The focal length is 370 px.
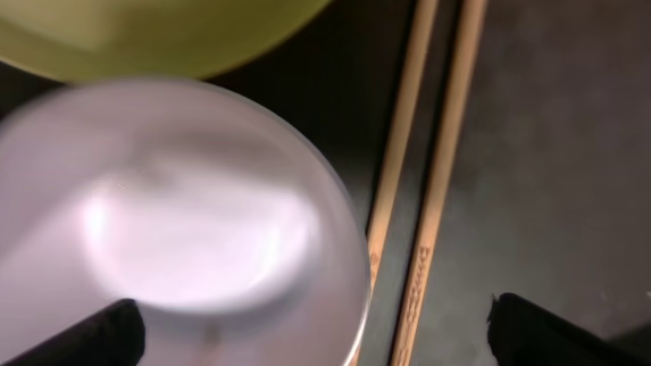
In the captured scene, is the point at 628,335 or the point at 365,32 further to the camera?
the point at 628,335

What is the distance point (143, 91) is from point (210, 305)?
0.097 metres

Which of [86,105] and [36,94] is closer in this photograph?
[86,105]

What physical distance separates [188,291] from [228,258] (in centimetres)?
2.3

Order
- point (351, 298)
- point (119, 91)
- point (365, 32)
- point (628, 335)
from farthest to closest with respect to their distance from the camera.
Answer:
point (628, 335) → point (365, 32) → point (351, 298) → point (119, 91)

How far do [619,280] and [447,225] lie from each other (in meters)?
0.086

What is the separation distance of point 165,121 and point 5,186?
1.90 inches

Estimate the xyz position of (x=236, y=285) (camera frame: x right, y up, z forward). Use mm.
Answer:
(-37, -43, 153)

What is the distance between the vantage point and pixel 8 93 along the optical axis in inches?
5.17

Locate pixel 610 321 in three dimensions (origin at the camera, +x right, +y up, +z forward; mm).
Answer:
(132, -64, 173)

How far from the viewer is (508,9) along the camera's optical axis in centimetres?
14.0

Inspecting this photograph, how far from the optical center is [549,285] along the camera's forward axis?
166 mm

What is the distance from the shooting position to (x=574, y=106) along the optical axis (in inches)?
5.92

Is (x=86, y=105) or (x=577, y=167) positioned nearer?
(x=86, y=105)

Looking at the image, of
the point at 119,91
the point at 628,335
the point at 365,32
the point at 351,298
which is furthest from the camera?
the point at 628,335

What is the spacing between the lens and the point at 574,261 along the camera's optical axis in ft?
0.541

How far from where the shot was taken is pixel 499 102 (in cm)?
14.8

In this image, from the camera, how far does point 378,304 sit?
0.162 m

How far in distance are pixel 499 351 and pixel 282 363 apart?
7.3 centimetres

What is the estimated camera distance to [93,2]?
126mm

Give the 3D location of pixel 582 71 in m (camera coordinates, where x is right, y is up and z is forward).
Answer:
(0.101, 0.044, 0.147)

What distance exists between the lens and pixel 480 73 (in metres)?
0.145

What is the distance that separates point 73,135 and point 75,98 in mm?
17
